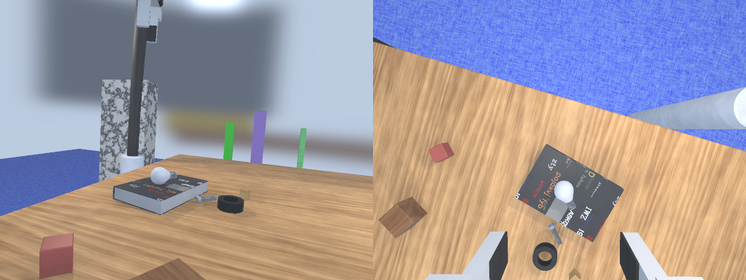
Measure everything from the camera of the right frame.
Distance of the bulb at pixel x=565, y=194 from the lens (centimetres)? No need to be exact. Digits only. 44
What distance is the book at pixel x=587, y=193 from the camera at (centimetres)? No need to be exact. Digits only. 48
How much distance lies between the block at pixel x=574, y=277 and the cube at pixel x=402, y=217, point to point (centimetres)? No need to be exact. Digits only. 37
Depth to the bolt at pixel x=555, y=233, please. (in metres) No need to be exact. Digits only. 0.50
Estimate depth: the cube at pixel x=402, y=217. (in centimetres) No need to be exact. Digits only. 46
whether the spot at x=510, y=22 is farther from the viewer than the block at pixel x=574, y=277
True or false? true
